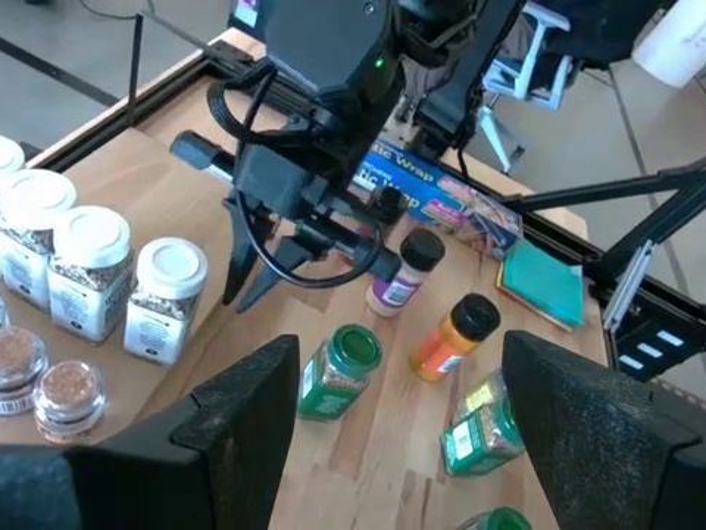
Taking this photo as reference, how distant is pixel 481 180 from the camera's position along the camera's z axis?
0.856m

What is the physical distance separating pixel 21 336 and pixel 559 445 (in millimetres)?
333

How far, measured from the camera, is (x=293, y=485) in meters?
0.410

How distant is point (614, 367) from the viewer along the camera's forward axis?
69.2 cm

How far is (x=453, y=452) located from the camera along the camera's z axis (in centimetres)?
46.6

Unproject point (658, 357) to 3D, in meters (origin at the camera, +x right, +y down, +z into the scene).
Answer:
(0.565, 0.170, 0.872)

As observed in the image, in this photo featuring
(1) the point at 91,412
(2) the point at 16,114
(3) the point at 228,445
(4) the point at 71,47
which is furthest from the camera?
(4) the point at 71,47

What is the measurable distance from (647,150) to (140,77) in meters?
3.696

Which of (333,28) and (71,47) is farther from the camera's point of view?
(71,47)

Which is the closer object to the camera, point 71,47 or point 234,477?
point 234,477

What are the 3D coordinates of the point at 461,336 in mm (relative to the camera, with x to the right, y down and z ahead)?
(108, 71, 474)

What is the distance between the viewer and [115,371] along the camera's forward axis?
36.7 centimetres

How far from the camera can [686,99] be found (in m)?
5.281

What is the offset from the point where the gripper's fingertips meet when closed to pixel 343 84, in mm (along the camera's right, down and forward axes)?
(-15, -114, 140)

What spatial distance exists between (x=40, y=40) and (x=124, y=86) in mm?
396

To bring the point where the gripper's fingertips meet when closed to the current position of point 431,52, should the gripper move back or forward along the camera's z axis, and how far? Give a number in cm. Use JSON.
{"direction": "forward", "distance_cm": 18.7}

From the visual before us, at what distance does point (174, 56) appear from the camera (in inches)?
89.53

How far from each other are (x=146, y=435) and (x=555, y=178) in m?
3.086

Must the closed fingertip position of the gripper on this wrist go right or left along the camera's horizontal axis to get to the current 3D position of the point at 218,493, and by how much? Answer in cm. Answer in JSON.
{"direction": "left", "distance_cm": 2.8}

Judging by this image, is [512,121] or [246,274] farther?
[512,121]

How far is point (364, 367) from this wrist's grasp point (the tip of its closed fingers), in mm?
279

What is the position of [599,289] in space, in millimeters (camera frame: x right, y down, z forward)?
(417, 41, 802)

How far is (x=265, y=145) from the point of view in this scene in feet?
0.907

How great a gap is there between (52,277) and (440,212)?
521 millimetres

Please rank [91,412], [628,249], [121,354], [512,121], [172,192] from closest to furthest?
[91,412] → [121,354] → [172,192] → [628,249] → [512,121]

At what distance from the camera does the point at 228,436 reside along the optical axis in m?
0.064

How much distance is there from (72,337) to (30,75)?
1.959 metres
